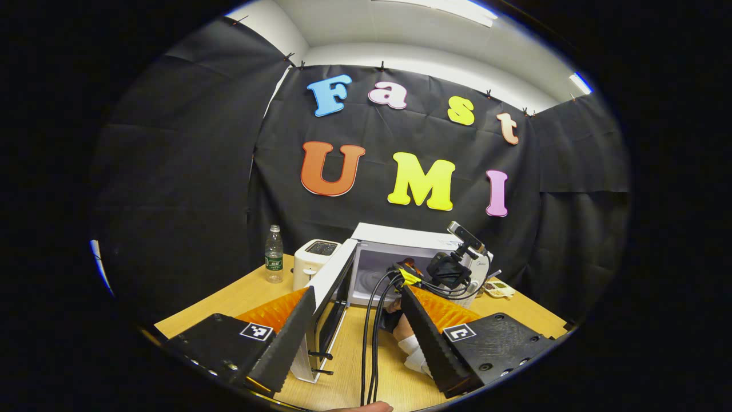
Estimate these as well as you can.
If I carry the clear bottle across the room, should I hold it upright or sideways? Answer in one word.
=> Upright
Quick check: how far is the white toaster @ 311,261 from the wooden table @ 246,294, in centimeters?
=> roughly 24.1 cm
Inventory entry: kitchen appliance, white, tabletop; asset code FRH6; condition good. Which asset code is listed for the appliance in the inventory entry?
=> Asset code FRH6
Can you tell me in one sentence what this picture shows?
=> A fisheye view past two gripper jaws shows a wooden table with kitchen appliances and a bottle, in front of a black curtain decorated with colourful letters.
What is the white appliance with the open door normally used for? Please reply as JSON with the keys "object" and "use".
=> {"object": "microwave oven", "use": "heating food"}
